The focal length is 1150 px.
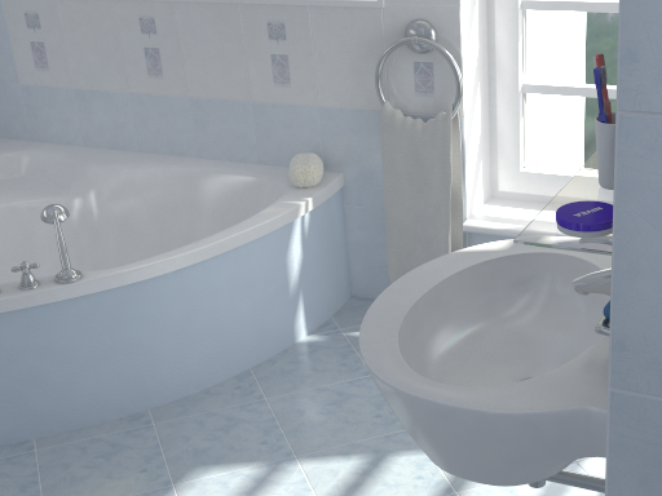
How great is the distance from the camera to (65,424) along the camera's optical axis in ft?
10.7

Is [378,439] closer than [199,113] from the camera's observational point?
Yes

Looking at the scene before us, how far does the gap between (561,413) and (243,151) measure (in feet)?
8.23

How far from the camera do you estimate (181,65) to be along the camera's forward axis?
12.9 ft

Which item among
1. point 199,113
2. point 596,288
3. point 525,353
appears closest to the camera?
point 596,288

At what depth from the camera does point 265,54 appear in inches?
148

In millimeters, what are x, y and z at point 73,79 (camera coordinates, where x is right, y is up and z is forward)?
(-923, 601, 4194)

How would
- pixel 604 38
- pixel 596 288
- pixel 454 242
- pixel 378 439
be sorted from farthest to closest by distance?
pixel 454 242 > pixel 604 38 > pixel 378 439 > pixel 596 288

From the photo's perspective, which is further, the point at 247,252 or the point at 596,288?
the point at 247,252

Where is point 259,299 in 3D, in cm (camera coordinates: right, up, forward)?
(-22, -16, 351)

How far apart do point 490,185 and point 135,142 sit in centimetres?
130

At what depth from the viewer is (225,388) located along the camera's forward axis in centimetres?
344

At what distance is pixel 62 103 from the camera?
14.0 ft

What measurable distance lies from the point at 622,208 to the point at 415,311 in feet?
2.50

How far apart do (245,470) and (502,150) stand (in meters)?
1.37

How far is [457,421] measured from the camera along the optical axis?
164 cm

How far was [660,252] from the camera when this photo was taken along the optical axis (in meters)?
1.23

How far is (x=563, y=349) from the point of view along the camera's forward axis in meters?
2.01

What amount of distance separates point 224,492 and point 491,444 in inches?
56.1

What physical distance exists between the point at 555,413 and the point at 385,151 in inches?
82.1

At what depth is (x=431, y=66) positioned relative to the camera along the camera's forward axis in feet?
11.4

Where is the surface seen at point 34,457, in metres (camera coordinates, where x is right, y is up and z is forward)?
(-0.82, -0.58, 3.17)
